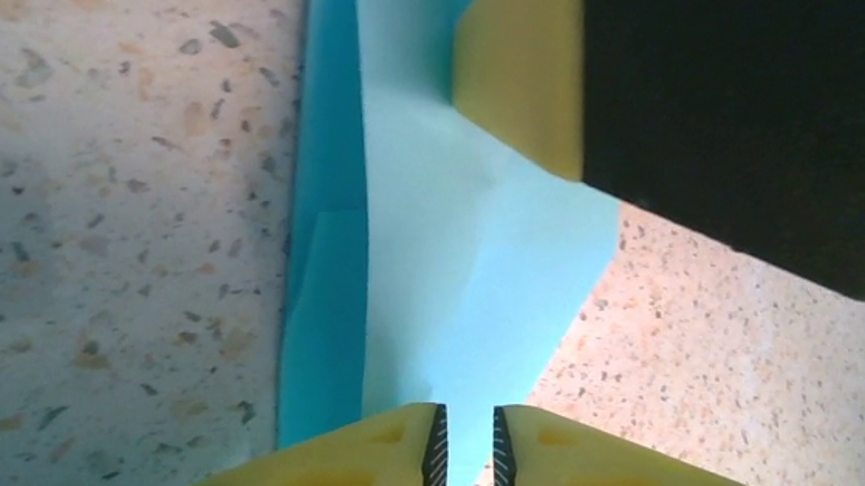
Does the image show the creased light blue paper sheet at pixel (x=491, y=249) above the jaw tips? yes
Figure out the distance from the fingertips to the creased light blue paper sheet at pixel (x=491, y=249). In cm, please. 4.8cm
